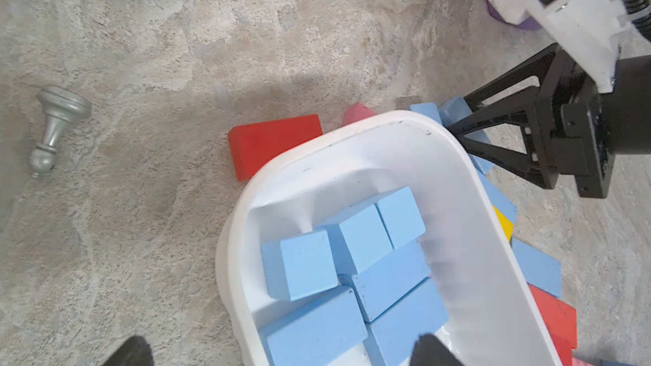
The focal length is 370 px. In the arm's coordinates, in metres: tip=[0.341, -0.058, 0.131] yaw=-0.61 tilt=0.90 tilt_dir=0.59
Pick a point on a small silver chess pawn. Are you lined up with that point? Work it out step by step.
Small silver chess pawn: at (66, 108)
Where the gripper would land, going straight down: (191, 314)
Error right in the picture ≈ -0.071 m
Error up in the picture ≈ 0.087 m
Picture right, in the arm's axes = (cos(yaw), sin(yaw)) = (cos(-0.61), sin(-0.61)) = (0.820, -0.573)
Picture up, in the arm's axes = (-sin(yaw), cos(yaw)) = (0.573, 0.820)
Move = error right × picture right + error up × picture up = -0.071 × (0.820, -0.573) + 0.087 × (0.573, 0.820) = (-0.008, 0.112) m
Target = tip + move = (0.341, -0.058) + (-0.008, 0.112) = (0.333, 0.054) m
Distance to move = √((-0.008)² + 0.112²) = 0.112 m
Lined up (within 0.02 m)? 0.112 ≥ 0.02, so no
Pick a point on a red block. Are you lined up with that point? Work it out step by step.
Red block: at (260, 142)
Where the gripper would land, going straight down: (191, 314)
Error right in the picture ≈ 0.030 m
Error up in the picture ≈ 0.087 m
Picture right, in the arm's axes = (cos(yaw), sin(yaw)) = (cos(-0.61), sin(-0.61)) = (0.820, -0.573)
Picture up, in the arm's axes = (-sin(yaw), cos(yaw)) = (0.573, 0.820)
Move = error right × picture right + error up × picture up = 0.030 × (0.820, -0.573) + 0.087 × (0.573, 0.820) = (0.074, 0.054) m
Target = tip + move = (0.341, -0.058) + (0.074, 0.054) = (0.415, -0.004) m
Distance to move = √(0.074² + 0.054²) = 0.092 m
Lined up (within 0.02 m)? 0.092 ≥ 0.02, so no
